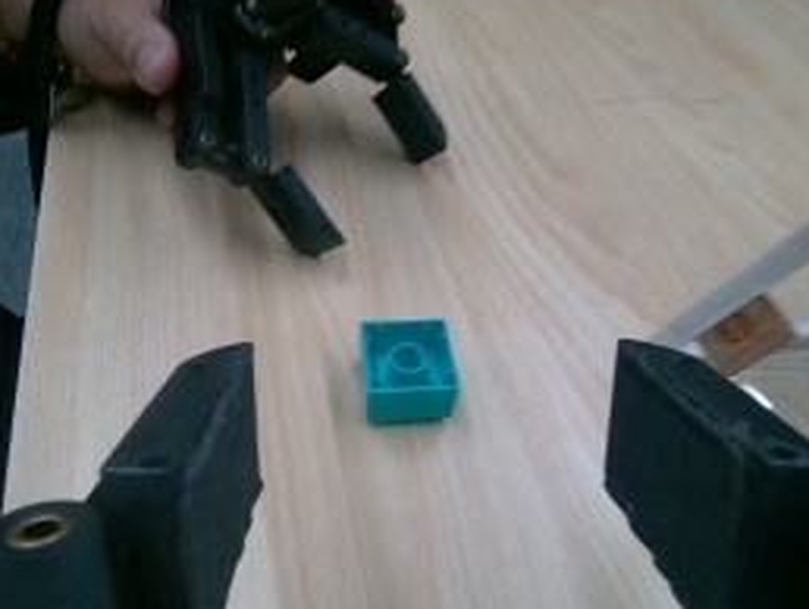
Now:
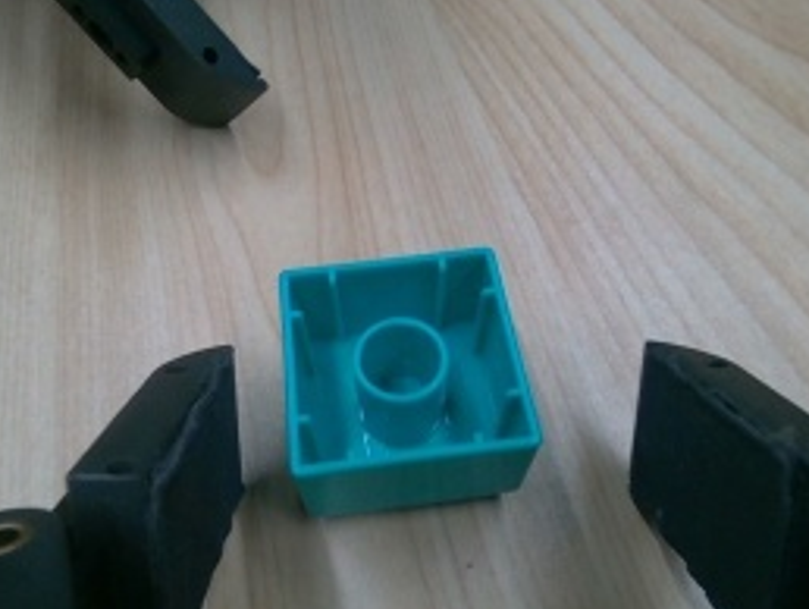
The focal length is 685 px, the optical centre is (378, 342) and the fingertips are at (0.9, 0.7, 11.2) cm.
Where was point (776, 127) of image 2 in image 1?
[580, 277]
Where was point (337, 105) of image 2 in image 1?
[372, 249]
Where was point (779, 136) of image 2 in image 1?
[581, 281]
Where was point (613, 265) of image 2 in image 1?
[500, 336]
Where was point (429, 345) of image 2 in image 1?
[418, 354]
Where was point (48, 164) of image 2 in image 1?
[229, 267]
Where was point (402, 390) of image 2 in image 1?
[408, 368]
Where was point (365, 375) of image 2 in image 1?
[394, 362]
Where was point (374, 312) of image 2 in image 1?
[396, 341]
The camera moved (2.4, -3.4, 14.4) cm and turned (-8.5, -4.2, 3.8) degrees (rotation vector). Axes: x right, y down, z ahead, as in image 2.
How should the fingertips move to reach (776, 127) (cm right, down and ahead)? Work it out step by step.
In image 1: (580, 277)
Lens distortion: small
With the camera's turn undone = (580, 277) rotated by (8.5, 4.2, -3.8) degrees = (634, 153)
Parallax in x = 634 - 776 = -142 px
Pixels from centre = 634 - 378 = 256 px
Depth = (focal length * move right - pixels from centre * move ahead) / parallax = (685 * 2.4 - 256 * 14.4) / (-142) = (1644 - 3686.4) / (-142) = -2042.4 / (-142) = 14.4 cm
Right of the camera = (x - centre x) * depth / focal length = (776 - 378) * 14.4 / 685 = 8.4 cm
Down from the camera = (y - centre y) * depth / focal length = (127 - 342) * 14.4 / 685 = -4.5 cm
Offset = (right, down, depth) - fingertips = (8.4, -4.5, 14.4) - (0.9, 0.7, 11.2) = (7.5, -5.2, 3.2) cm
Between the fingers? no
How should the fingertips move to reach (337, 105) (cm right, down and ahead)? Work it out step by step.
In image 1: (372, 249)
Lens distortion: small
With the camera's turn undone = (372, 249) rotated by (8.5, 4.2, -3.8) degrees = (413, 141)
Parallax in x = 413 - 337 = 76 px
Pixels from centre = 413 - 378 = 35 px
Depth = (focal length * move right - pixels from centre * move ahead) / parallax = (685 * 2.4 - 35 * 14.4) / 76 = (1644 - 504) / 76 = 1140 / 76 = 15.0 cm
Right of the camera = (x - centre x) * depth / focal length = (337 - 378) * 15.0 / 685 = -0.9 cm
Down from the camera = (y - centre y) * depth / focal length = (105 - 342) * 15.0 / 685 = -5.2 cm
Offset = (right, down, depth) - fingertips = (-0.9, -5.2, 15.0) - (0.9, 0.7, 11.2) = (-1.8, -5.9, 3.8) cm
Between the fingers? no
